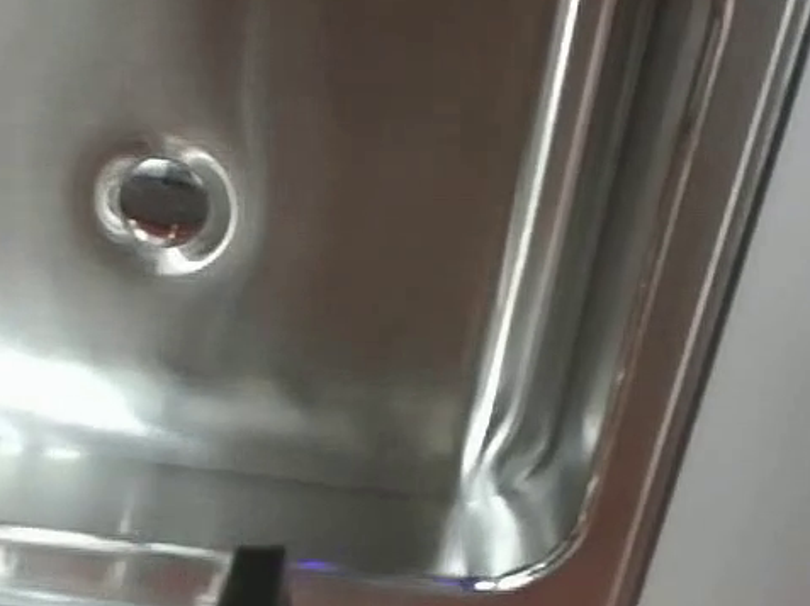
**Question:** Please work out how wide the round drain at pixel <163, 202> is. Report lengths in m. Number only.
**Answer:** 0.064

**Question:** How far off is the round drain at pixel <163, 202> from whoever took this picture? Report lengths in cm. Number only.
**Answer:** 57.7

